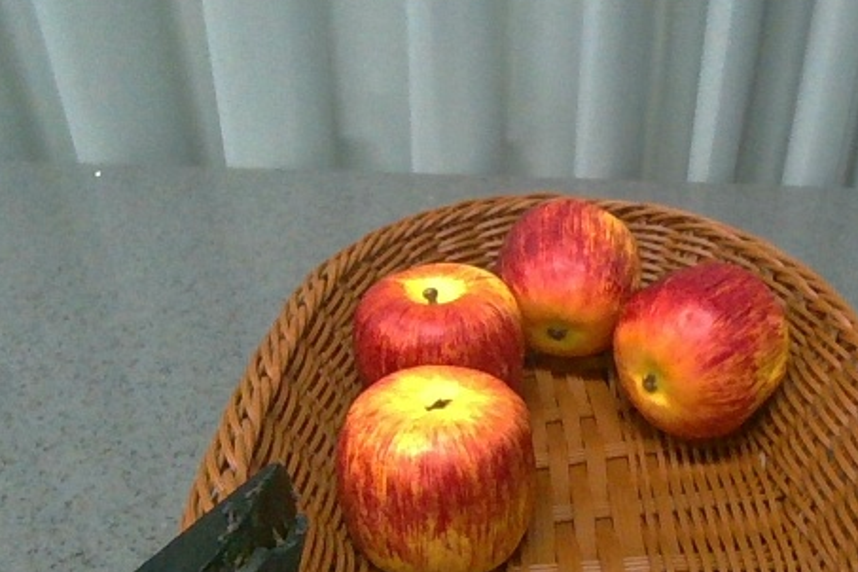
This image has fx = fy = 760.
Question: Is the gap between the fingertips and the red apple seen at <571, 256> smaller than 530 mm? Answer in JSON.
Answer: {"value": true}

